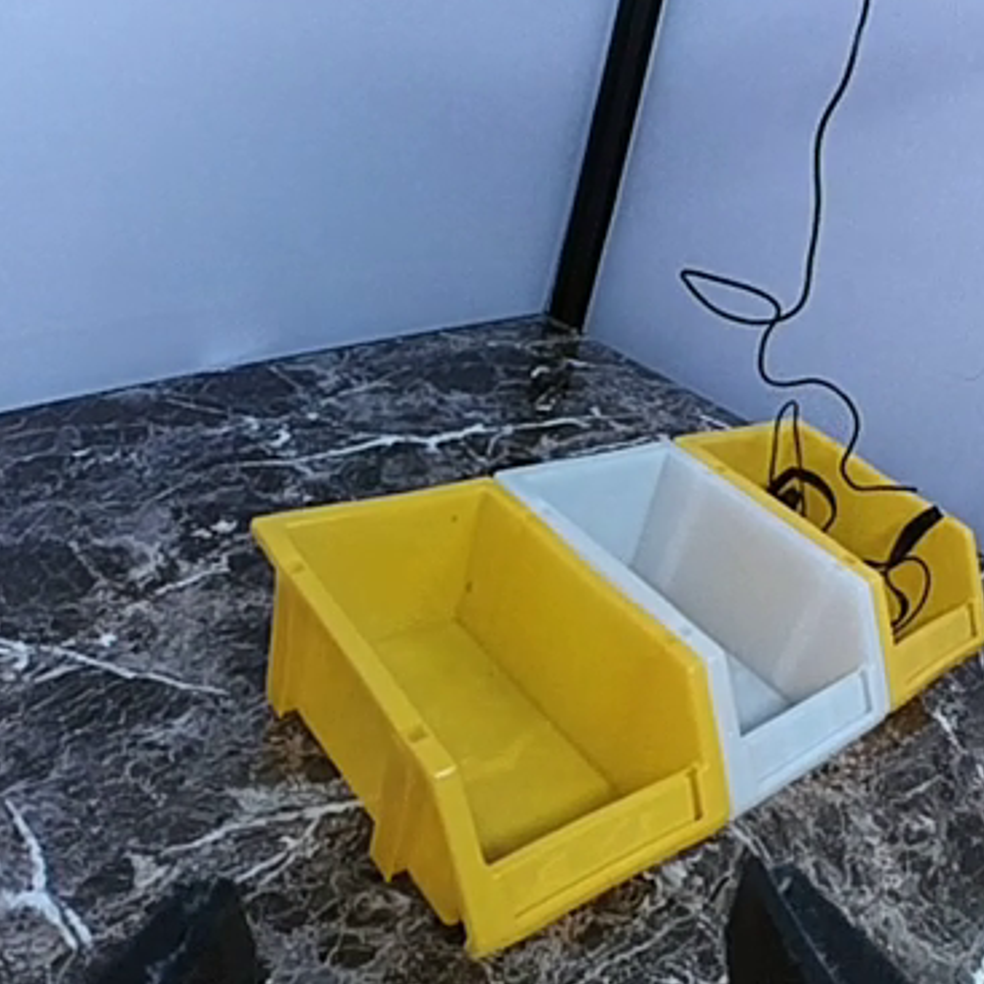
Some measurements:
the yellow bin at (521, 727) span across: 5 inches
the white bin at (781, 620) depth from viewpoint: 17 inches
